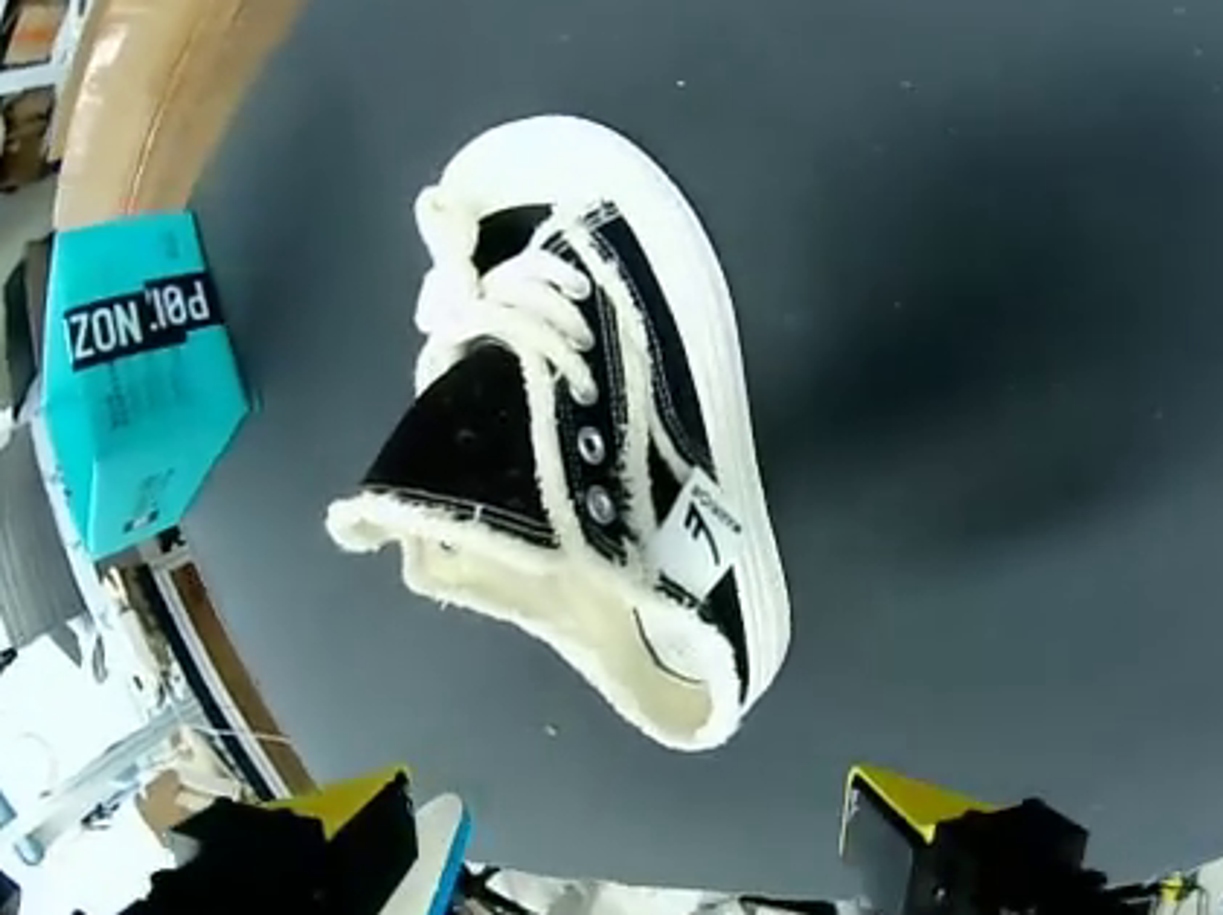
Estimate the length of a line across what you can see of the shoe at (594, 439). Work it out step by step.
Physical size: about 15.9 cm
Edge pixels: (486, 615), (711, 251)
Apparent size = sqrt((711 - 486)^2 + (615 - 251)^2) = 428 px
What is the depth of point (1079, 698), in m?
0.192
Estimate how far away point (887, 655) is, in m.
0.234
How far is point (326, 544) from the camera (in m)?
0.435
